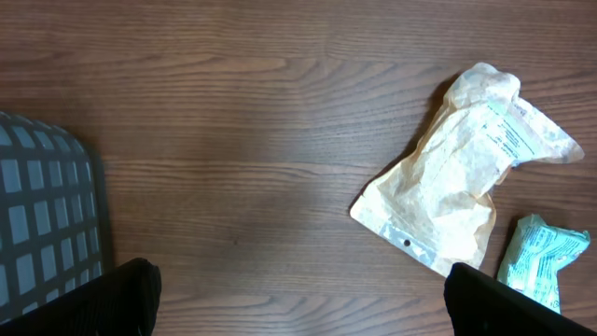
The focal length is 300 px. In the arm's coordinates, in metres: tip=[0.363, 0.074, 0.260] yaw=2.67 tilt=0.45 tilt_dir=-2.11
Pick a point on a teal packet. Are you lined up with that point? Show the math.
Teal packet: pixel (546, 246)
Where the gripper would land: (292, 194)
Error right in the image ≈ 0.289 m
Error up in the image ≈ -0.057 m
Image right, in the arm's axes = (cos(yaw), sin(yaw)) = (cos(2.67), sin(2.67)) = (-0.891, 0.454)
Image up, in the arm's axes = (-sin(yaw), cos(yaw)) = (-0.454, -0.891)
Move = error right × image right + error up × image up = 0.289 × (-0.891, 0.454) + (-0.057) × (-0.454, -0.891) = (-0.232, 0.182) m
New position = tip + move = (0.363, 0.074) + (-0.232, 0.182) = (0.131, 0.256) m
Distance to move = √((-0.232)² + 0.182²) = 0.295 m
Lined up (within 0.02 m)? 0.295 ≥ 0.02, so no
